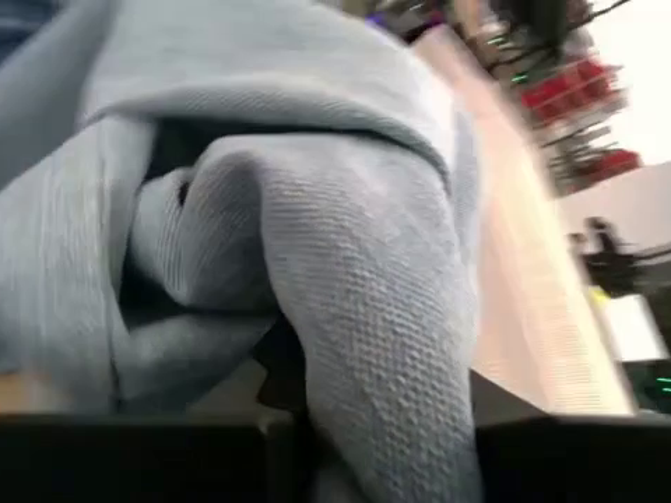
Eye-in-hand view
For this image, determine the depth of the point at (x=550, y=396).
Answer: Its depth is about 548mm.
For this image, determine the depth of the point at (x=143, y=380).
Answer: Its depth is about 92mm.
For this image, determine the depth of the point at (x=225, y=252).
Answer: Its depth is about 88mm.
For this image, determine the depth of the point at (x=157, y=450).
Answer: Its depth is about 33mm.
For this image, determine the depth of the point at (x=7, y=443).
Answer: Its depth is about 32mm.
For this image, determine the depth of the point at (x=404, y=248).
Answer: Its depth is about 75mm.
